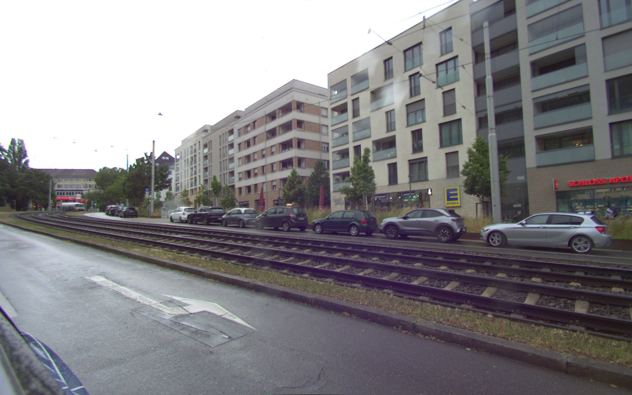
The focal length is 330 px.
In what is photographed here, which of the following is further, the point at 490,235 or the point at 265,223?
the point at 265,223

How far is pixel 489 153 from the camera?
57.9 ft

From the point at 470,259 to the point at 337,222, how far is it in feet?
31.9

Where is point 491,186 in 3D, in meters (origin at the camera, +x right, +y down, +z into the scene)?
(10.98, -0.62, 19.97)

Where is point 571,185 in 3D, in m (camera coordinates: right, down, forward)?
(18.36, -0.73, 23.16)

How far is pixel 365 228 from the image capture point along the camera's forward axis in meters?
17.6

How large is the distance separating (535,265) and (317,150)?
151ft

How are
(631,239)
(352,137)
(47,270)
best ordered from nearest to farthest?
1. (47,270)
2. (631,239)
3. (352,137)

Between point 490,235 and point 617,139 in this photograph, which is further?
point 617,139

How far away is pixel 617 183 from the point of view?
69.9 ft

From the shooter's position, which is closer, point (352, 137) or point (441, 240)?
point (441, 240)

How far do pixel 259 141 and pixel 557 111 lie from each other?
4466 centimetres

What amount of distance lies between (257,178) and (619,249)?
51548mm

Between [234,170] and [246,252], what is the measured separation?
58002mm

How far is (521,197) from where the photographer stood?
1156 inches

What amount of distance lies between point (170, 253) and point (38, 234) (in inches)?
499

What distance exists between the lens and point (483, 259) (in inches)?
360

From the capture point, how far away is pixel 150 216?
44133 millimetres

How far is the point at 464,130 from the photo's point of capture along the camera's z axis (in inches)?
1155

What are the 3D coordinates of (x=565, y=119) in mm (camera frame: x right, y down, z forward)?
(18161, -5365, 23504)

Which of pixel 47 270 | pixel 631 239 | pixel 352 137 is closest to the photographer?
pixel 47 270

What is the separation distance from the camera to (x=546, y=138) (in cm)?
2611

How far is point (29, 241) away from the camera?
542 inches
